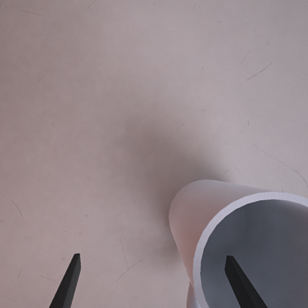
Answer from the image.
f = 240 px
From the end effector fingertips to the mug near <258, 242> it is 9 centimeters.
